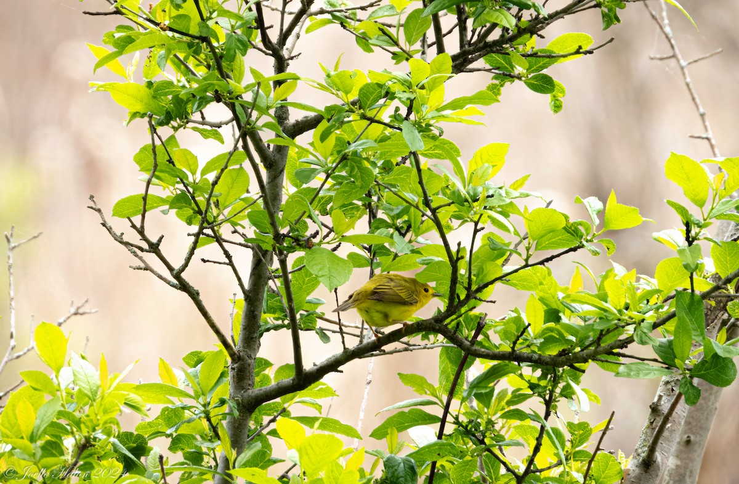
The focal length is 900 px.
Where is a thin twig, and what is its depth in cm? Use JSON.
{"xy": [364, 400], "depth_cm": 97.7}
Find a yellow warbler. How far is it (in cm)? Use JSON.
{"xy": [388, 299], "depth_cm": 97.8}
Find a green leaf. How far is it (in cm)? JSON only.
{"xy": [328, 425], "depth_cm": 80.8}
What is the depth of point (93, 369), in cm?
73.3
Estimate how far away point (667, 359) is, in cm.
69.4
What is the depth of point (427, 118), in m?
0.69
